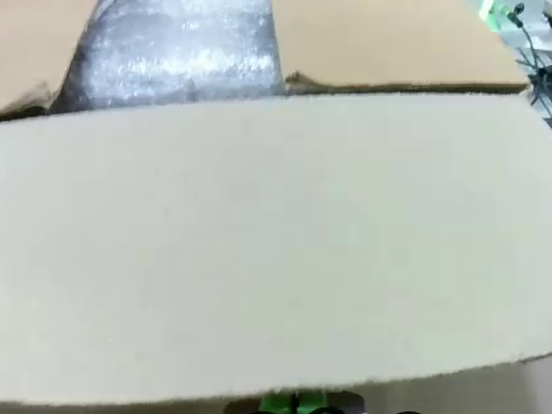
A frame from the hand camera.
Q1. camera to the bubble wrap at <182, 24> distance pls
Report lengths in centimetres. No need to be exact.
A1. roughly 24 centimetres

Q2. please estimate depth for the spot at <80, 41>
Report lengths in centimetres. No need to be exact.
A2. roughly 23 centimetres

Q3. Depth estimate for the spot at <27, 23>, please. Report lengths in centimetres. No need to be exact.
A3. roughly 24 centimetres

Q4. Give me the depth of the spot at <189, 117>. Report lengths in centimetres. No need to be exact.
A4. roughly 18 centimetres

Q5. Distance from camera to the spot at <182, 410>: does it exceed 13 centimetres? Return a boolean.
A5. true

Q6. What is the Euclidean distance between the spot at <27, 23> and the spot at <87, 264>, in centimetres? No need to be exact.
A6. roughly 19 centimetres

